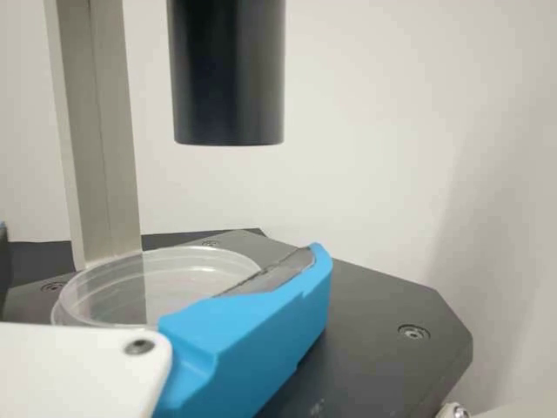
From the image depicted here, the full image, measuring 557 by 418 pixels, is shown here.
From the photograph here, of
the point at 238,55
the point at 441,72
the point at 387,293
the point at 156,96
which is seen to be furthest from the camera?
the point at 156,96

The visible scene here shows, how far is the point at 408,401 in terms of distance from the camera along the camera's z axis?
0.121 metres

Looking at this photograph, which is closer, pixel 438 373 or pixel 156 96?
pixel 438 373

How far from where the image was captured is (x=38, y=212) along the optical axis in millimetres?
748

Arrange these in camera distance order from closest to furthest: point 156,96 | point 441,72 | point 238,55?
point 238,55 → point 441,72 → point 156,96

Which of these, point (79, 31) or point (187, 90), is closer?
point (187, 90)

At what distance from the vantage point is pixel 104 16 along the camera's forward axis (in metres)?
0.213

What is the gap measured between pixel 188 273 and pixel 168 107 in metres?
0.574

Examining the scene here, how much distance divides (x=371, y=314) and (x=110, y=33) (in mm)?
205

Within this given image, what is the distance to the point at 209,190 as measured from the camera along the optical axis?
0.730 meters

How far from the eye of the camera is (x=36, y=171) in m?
0.714

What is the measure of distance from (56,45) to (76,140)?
4.9 centimetres

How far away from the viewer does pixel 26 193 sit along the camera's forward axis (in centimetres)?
73.0

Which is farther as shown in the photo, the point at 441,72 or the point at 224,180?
the point at 224,180

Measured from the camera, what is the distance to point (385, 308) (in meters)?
0.171

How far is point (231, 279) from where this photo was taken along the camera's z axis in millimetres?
170

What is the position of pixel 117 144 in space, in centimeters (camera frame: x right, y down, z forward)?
(-9.5, -4.0, 23.0)

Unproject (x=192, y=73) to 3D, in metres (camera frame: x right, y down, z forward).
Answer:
(-0.028, -0.046, 0.128)

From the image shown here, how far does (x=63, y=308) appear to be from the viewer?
0.146 meters

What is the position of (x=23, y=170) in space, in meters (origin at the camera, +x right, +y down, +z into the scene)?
(-0.466, -0.073, 0.711)

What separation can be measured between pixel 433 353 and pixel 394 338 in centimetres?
1.5

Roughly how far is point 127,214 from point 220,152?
476 millimetres

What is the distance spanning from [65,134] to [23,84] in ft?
1.834
